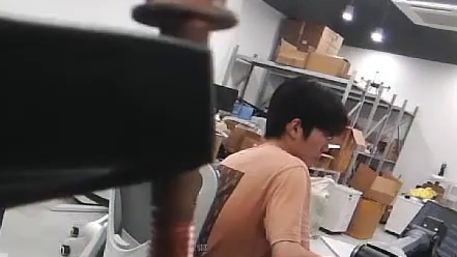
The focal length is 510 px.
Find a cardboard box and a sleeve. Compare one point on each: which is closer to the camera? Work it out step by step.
Cardboard box: at (332, 64), depth ≈ 637.1 cm
Sleeve: at (288, 196), depth ≈ 140.6 cm
Comparison: 140.6 < 637.1
Closer to the camera: sleeve
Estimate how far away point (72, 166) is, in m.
0.085
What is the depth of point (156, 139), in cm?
8.7
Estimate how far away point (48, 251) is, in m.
2.864
